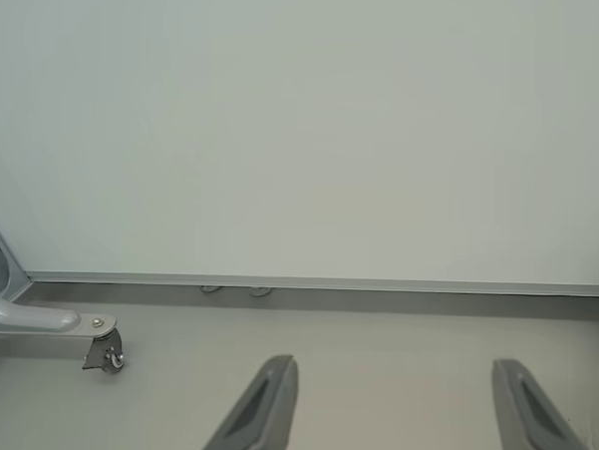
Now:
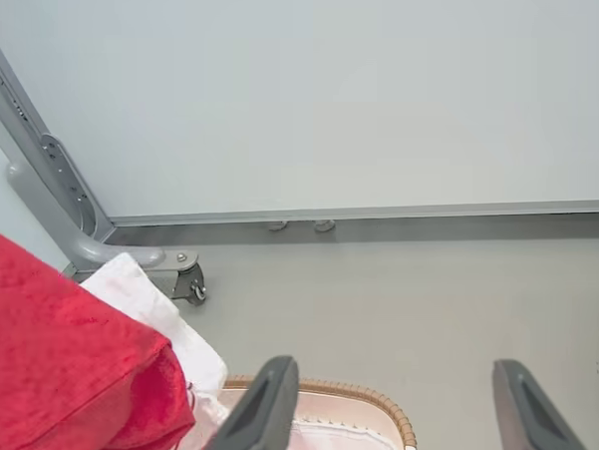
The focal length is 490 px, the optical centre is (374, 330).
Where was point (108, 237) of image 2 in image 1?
[21, 294]
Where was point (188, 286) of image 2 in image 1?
[102, 355]
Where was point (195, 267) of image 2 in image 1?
[113, 334]
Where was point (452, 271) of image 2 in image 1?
[390, 349]
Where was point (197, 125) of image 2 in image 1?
[123, 185]
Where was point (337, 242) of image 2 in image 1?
[272, 312]
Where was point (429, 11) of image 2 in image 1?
[366, 92]
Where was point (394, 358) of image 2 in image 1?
[321, 446]
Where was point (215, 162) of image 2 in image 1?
[142, 223]
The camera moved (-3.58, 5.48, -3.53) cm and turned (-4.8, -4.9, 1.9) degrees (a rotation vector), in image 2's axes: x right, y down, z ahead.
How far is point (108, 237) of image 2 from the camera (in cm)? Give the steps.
Same point in image 1: (21, 294)
Lens distortion: too large to triangulate
Depth by eye ≈ 89.5 cm
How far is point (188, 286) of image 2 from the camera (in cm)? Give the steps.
Same point in image 1: (102, 355)
Lens distortion: small
Without the rotation = (102, 355) rotated by (4.8, 4.9, -1.9) degrees = (155, 322)
Shift in y = 322 − 286 = 36 px
Pixels from centre = 322 − 330 = -8 px
Depth = (focal length × move down − pixels from centre × move ahead) ÷ shift = (490 × 5.48 − (-8) × (-3.53)) ÷ 36 = (2685.2 − 28.24) ÷ 36 = 2656.96 ÷ 36 = 73.8 cm
